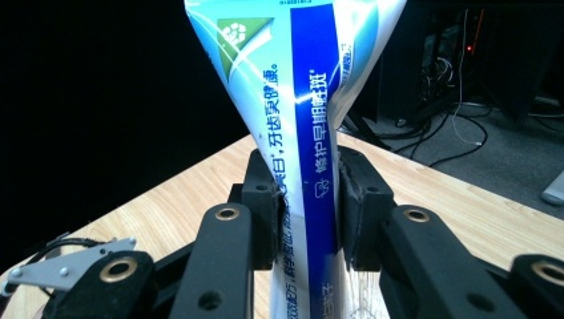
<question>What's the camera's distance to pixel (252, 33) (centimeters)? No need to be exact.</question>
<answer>7 cm</answer>
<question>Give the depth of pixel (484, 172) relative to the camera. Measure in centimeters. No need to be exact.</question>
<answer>131 cm</answer>
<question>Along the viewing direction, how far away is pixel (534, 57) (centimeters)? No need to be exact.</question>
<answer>121 cm</answer>
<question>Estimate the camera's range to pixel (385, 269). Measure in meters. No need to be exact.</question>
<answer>0.07 m</answer>
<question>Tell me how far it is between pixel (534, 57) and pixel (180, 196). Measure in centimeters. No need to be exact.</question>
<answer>151 cm</answer>
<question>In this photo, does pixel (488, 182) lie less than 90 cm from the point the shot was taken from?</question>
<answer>No</answer>
